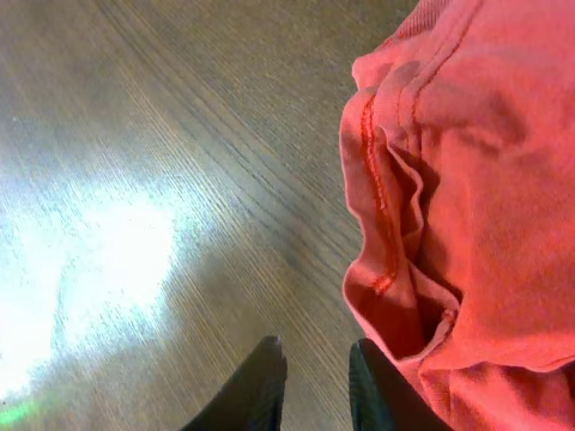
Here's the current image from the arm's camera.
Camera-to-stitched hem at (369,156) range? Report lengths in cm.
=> 14.8
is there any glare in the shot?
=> yes, there's a bright white glare reflecting off the surface on the left.
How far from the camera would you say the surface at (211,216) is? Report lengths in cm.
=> 23.7
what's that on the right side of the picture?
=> it's a crumpled piece of fabric, maybe a garment, in a reddish-pink colour.
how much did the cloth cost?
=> i can't tell what it cost just from a photo.
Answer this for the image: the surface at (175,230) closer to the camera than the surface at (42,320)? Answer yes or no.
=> yes
